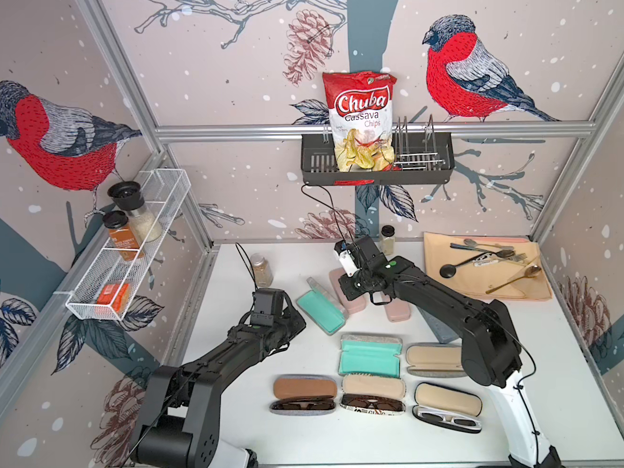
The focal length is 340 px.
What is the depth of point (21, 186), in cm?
59.7
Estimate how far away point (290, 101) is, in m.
0.918
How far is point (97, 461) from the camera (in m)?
0.753
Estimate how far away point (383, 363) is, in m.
0.921
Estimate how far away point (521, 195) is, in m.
1.181
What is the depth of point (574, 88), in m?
0.896
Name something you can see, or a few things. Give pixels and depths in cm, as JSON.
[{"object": "brown case with sunglasses", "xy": [298, 394], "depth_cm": 87.3}, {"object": "red Chuba chips bag", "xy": [360, 104], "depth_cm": 83.2}, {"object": "silver spoon", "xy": [468, 242], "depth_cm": 120.7}, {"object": "patterned case with sunglasses", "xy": [373, 394], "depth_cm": 86.5}, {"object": "small orange box", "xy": [116, 295], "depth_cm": 65.2}, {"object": "black ladle spoon", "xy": [447, 270], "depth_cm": 113.6}]
